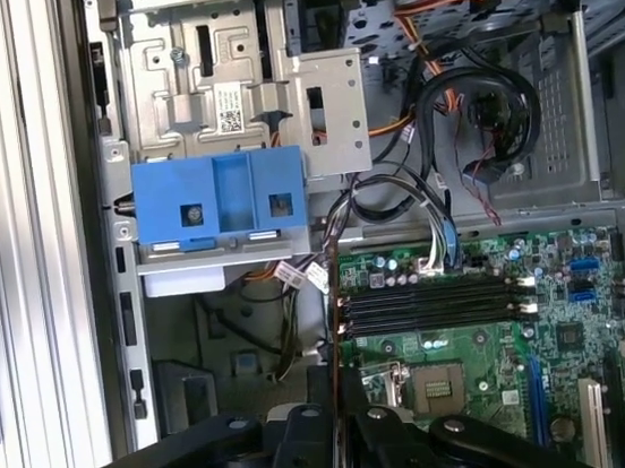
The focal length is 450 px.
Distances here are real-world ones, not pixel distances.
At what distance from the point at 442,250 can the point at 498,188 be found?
7.4 cm

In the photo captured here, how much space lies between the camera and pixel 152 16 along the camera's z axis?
21.7 centimetres

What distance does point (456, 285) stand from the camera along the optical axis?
0.356 metres

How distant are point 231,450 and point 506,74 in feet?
0.871

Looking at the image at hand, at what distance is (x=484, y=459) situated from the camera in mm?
95

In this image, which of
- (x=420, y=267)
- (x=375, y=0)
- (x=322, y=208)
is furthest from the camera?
(x=322, y=208)

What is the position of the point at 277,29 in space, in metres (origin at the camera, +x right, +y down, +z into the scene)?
(-0.017, -0.099, 0.216)

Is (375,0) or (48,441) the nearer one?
(375,0)

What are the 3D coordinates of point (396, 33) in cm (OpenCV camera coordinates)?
(5.6, -13.4, 30.1)

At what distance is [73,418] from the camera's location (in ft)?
1.230

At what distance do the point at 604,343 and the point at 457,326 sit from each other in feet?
0.390

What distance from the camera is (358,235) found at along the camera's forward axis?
0.365 metres

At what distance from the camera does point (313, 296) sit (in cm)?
36.6

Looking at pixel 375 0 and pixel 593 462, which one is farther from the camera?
pixel 593 462

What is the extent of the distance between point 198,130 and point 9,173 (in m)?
0.255

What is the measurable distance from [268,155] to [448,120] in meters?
0.210

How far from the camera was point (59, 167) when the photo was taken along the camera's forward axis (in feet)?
1.219

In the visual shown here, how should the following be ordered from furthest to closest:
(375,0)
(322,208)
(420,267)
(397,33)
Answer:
(322,208)
(420,267)
(397,33)
(375,0)

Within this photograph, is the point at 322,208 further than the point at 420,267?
Yes

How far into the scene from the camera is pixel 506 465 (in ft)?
0.299

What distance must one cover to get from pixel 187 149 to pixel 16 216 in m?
0.247

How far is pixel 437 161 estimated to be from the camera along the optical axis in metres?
0.368

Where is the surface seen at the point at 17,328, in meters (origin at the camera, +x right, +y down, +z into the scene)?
(-0.256, 0.082, 0.374)
